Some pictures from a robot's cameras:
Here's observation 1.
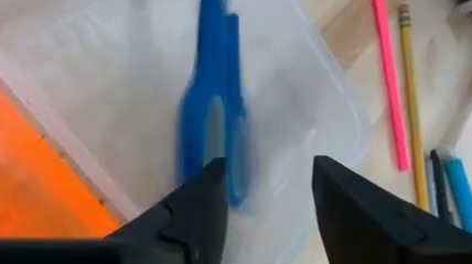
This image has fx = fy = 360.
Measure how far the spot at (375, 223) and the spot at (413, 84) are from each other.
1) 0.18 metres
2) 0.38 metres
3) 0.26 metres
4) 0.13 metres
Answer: 3) 0.26 metres
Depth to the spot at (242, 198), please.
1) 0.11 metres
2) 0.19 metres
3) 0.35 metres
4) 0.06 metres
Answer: 2) 0.19 metres
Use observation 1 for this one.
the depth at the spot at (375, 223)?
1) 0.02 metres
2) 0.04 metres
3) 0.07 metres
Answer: 3) 0.07 metres
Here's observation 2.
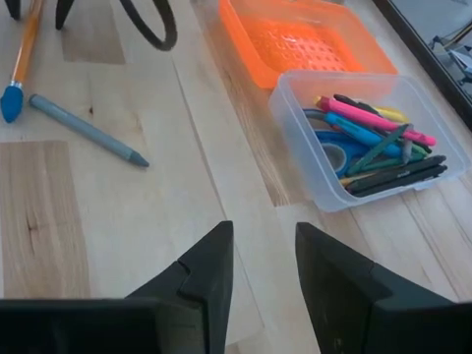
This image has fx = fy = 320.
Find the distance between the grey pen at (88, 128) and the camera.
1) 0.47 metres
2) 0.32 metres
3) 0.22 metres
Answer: 3) 0.22 metres
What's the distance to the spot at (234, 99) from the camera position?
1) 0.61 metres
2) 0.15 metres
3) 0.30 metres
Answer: 3) 0.30 metres
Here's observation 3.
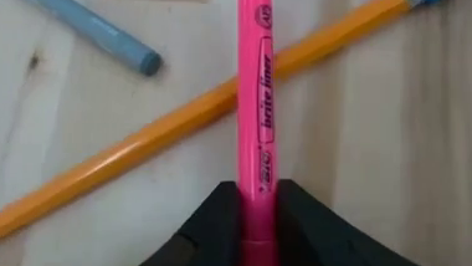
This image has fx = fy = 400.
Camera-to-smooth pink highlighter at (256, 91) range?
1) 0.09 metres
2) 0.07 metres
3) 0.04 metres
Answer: 1) 0.09 metres
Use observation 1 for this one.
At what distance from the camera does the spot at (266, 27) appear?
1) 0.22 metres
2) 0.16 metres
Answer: 1) 0.22 metres
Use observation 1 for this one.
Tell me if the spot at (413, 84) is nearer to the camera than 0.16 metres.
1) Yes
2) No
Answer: 2) No
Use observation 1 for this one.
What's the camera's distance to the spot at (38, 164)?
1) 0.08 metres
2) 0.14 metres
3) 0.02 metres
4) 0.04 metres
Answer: 2) 0.14 metres
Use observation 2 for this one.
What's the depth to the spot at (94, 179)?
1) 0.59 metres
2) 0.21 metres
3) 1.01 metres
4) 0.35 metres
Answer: 2) 0.21 metres
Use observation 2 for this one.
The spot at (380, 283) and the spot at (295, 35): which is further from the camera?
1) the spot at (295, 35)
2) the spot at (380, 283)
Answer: 1) the spot at (295, 35)
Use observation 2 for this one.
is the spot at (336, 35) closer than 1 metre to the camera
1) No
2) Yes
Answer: 2) Yes
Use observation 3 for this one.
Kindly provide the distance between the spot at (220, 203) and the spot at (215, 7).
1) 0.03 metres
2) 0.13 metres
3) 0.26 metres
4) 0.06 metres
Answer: 4) 0.06 metres
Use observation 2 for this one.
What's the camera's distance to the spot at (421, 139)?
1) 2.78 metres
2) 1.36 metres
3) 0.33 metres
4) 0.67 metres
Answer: 3) 0.33 metres
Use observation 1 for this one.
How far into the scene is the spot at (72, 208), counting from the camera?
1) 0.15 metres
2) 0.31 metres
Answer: 1) 0.15 metres
